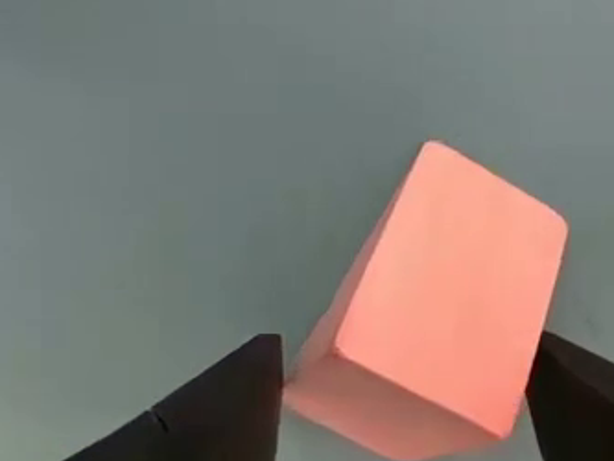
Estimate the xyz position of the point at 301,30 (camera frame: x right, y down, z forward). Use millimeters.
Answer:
(-1, -34, 106)

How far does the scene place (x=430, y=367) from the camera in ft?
0.263

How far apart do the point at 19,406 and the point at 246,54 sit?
89mm

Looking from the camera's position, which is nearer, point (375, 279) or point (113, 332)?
point (375, 279)

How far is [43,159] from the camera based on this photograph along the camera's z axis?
0.387 ft

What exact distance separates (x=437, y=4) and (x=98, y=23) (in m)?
0.059

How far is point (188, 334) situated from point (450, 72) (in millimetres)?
71

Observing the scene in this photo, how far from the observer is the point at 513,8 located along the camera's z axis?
10.0 cm

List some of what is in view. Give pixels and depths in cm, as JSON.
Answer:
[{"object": "pale pinkish-tan block", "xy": [441, 295], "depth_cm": 8.4}]

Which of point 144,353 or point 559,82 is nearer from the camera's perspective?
point 559,82

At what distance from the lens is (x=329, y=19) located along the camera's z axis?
0.105 metres

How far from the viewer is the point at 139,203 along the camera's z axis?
0.385 ft

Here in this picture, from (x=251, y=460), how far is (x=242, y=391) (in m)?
0.011

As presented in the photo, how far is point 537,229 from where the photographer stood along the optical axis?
91 mm

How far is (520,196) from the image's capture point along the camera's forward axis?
9.2 centimetres

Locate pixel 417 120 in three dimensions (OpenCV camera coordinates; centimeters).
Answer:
(2.0, -1.9, 10.6)

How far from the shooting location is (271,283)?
4.62 inches

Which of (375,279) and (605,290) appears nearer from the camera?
(375,279)
